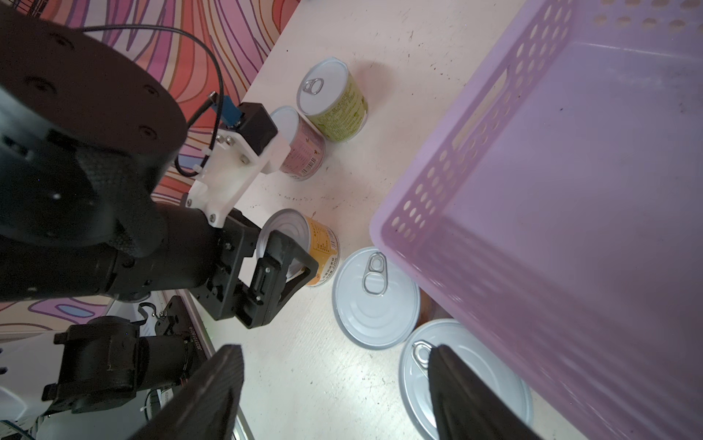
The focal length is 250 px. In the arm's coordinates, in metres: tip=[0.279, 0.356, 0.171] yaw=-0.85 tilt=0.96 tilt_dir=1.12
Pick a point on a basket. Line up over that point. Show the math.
Basket: at (538, 217)
Spot straight below the gripper: (411, 345)
Offset right in the picture ≈ 0.106 m
Offset up in the picture ≈ 0.093 m
Picture right, in the arm's axes = (cos(yaw), sin(yaw)) = (cos(-0.85), sin(-0.85)) = (0.660, -0.751)
Picture up, in the arm's axes = (-sin(yaw), cos(yaw)) = (0.751, 0.660)
Move = offset right × picture right + offset up × picture up = 0.106 × (0.660, -0.751) + 0.093 × (0.751, 0.660) = (0.140, -0.018) m
Goal = tip + move = (0.279, 0.356) + (0.140, -0.018) = (0.419, 0.338) m
Distance to move = √(0.140² + (-0.018)²) = 0.141 m
Already lined up (within 0.02 m)? 0.141 ≥ 0.02, so no
